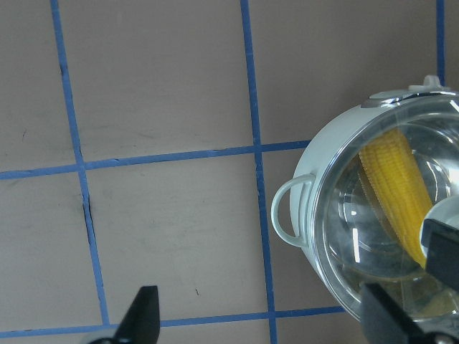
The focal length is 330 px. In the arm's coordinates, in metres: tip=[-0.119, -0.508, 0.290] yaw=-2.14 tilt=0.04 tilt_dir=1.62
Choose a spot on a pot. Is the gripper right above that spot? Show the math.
Pot: pixel (316, 179)
Going straight down, the gripper lands at: (248, 187)
Gap right in the picture: about 0.065 m
Gap up in the picture: about 0.028 m
Picture right, in the arm's axes = (cos(yaw), sin(yaw)) = (cos(-2.14), sin(-2.14)) = (-0.539, -0.842)
Picture up, in the arm's axes = (-sin(yaw), cos(yaw)) = (0.842, -0.539)
Move = gap right * picture right + gap up * picture up = 0.065 * (-0.539, -0.842) + 0.028 * (0.842, -0.539) = (-0.011, -0.070) m
Target = tip + move = (-0.119, -0.508) + (-0.011, -0.070) = (-0.130, -0.578) m
Distance to move = sqrt((-0.011)^2 + (-0.070)^2) = 0.071 m
Lined up (within 0.02 m)? 0.071 >= 0.02, so no
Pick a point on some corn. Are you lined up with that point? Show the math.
Corn: pixel (398, 186)
Going straight down, the gripper lands at: (248, 187)
Gap right in the picture: about 0.157 m
Gap up in the picture: about 0.016 m
Picture right, in the arm's axes = (cos(yaw), sin(yaw)) = (cos(-2.14), sin(-2.14)) = (-0.539, -0.842)
Picture up, in the arm's axes = (-sin(yaw), cos(yaw)) = (0.842, -0.539)
Move = gap right * picture right + gap up * picture up = 0.157 * (-0.539, -0.842) + 0.016 * (0.842, -0.539) = (-0.071, -0.141) m
Target = tip + move = (-0.119, -0.508) + (-0.071, -0.141) = (-0.190, -0.649) m
Distance to move = sqrt((-0.071)^2 + (-0.141)^2) = 0.158 m
Lined up (within 0.02 m)? 0.158 >= 0.02, so no
